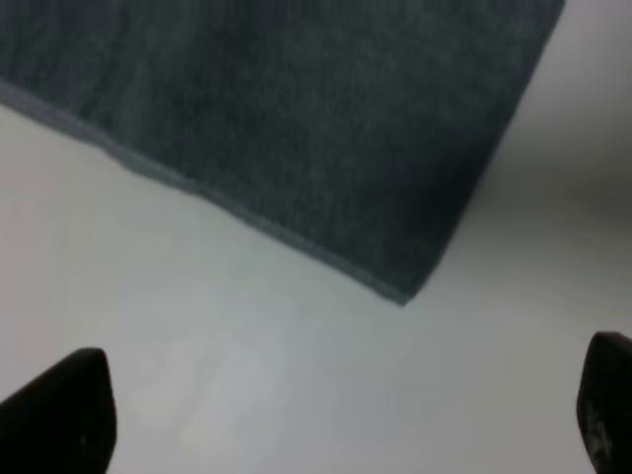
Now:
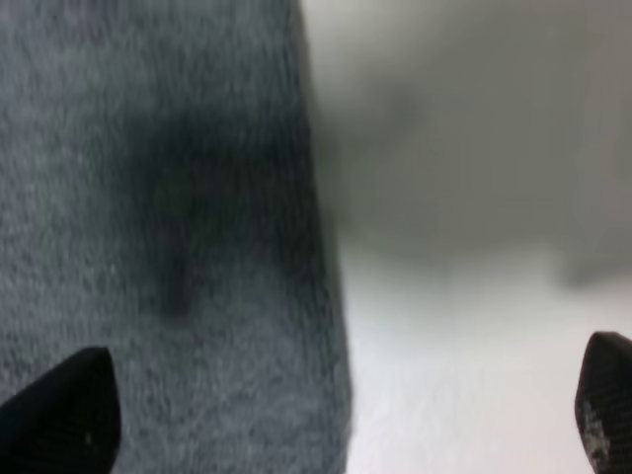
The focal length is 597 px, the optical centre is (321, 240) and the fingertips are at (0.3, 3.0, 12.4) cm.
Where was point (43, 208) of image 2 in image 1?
[358, 76]
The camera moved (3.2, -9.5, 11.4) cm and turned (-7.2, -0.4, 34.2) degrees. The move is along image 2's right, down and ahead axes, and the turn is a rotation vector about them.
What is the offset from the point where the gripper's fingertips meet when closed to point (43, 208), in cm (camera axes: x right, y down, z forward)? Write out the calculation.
Match in image 1: (358, 76)
Lens distortion: small
With the camera's turn undone = (358, 76) rotated by (7.2, 0.4, -34.2) degrees = (238, 3)
Parallax in y = 3 - 208 = -205 px
Pixels from centre = 3 - 240 = -237 px
Depth = (focal length * move down - pixels from centre * move ahead) / parallax = (597 * (-9.5) - (-237) * 11.4) / (-205) = (-5671.5 - (-2701.8)) / (-205) = -2969.7 / (-205) = 14.5 cm
Right of the camera = (x - centre x) * depth / focal length = (43 - 321) * 14.5 / 597 = -6.8 cm
Down from the camera = (y - centre y) * depth / focal length = (208 - 240) * 14.5 / 597 = -0.8 cm
Offset = (right, down, depth) - fingertips = (-6.8, -0.8, 14.5) - (0.3, 3.0, 12.4) = (-7.1, -3.8, 2.1) cm
Would the fingertips close on that exact spot? no
